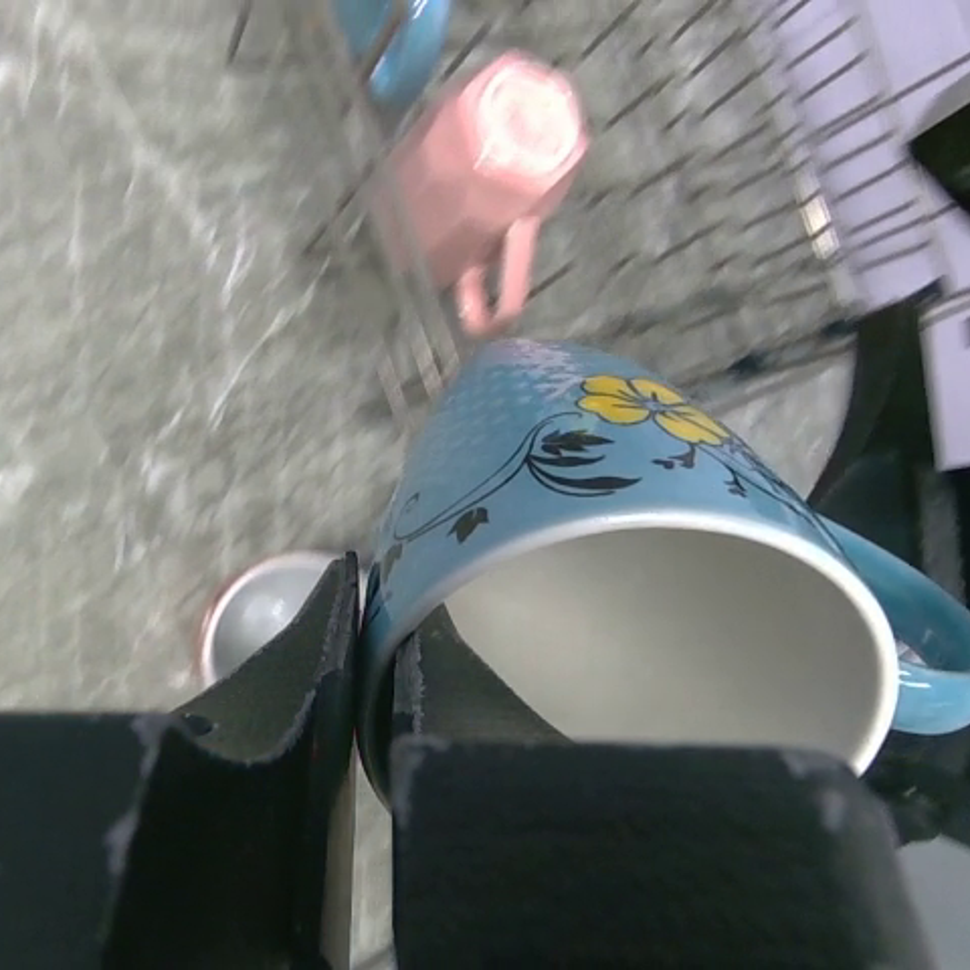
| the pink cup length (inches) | 4.8 |
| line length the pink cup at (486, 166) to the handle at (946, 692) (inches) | 11.0 |
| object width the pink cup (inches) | 3.2 |
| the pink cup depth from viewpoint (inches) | 13.6 |
